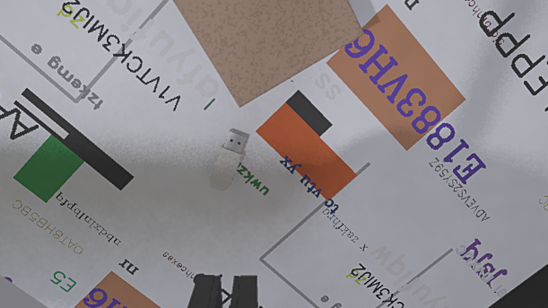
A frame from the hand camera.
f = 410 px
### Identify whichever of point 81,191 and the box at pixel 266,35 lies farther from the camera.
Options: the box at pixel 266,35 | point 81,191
point 81,191

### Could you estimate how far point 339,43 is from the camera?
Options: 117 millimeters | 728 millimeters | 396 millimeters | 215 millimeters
215 millimeters

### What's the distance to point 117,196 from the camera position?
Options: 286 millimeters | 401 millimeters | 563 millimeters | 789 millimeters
286 millimeters

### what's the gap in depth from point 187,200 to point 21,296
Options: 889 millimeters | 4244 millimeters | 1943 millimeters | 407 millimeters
889 millimeters

